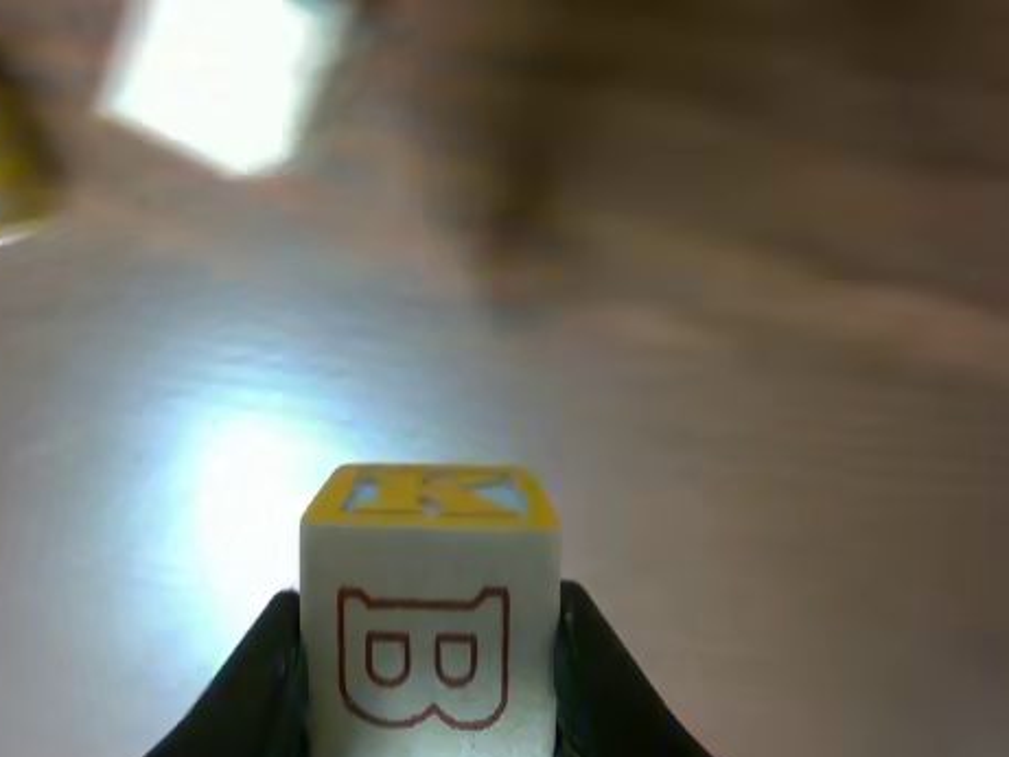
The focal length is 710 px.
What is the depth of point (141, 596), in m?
0.192
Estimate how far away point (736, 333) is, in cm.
16.3
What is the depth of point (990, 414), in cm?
16.7
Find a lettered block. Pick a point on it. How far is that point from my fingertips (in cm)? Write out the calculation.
Where the fingertips would meet: at (414, 651), depth ≈ 9.5 cm
Lettered block: at (427, 655), depth ≈ 7.7 cm
Ahead = object depth - fingertip depth = 7.7 - 9.5 = -1.8 cm
Right of the fingertips ≈ 0.2 cm
Down from the fingertips ≈ -0.6 cm
Distance = √(ahead² + right² + down²) = √((-1.8)² + 0.2² + (-0.6)²) = 1.9 cm
